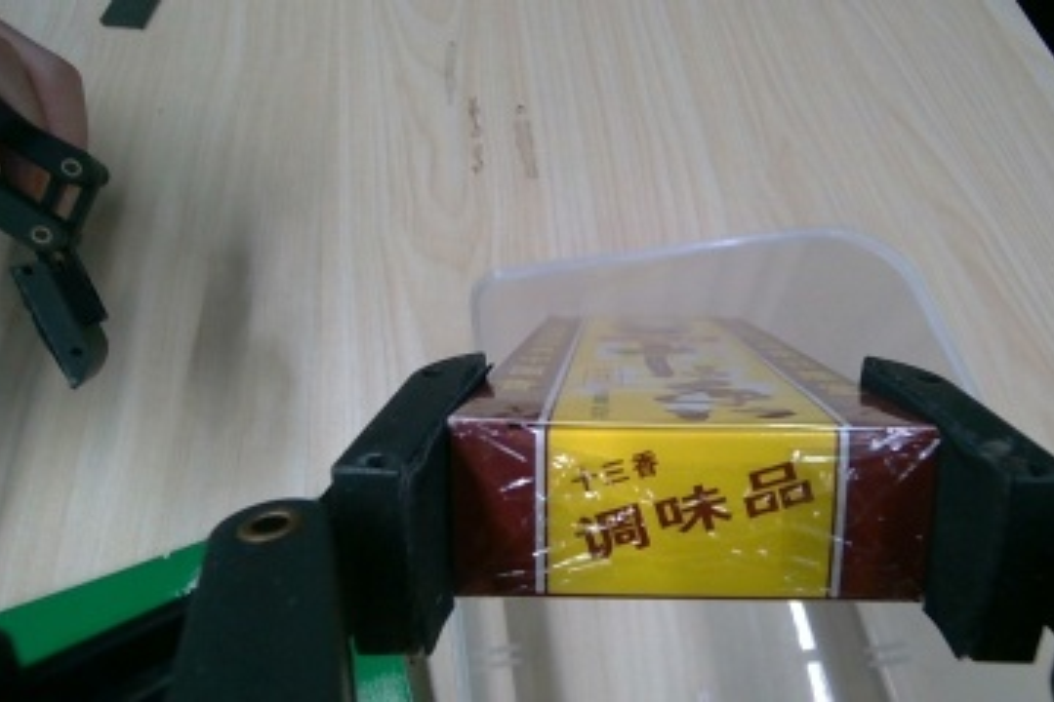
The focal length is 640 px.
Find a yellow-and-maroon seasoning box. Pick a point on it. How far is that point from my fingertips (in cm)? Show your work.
Where the fingertips would meet: at (658, 400), depth ≈ 11.2 cm
Yellow-and-maroon seasoning box: at (683, 466), depth ≈ 7.4 cm
Forward = object depth - fingertip depth = 7.4 - 11.2 = -3.8 cm
Right of the fingertips ≈ 0.0 cm
Down from the fingertips ≈ 0.5 cm
Distance = √(forward² + right² + down²) = √((-3.8)² + 0.0² + 0.5²) = 3.8 cm
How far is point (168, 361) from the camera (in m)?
0.25
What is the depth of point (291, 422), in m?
0.24
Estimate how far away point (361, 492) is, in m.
0.07
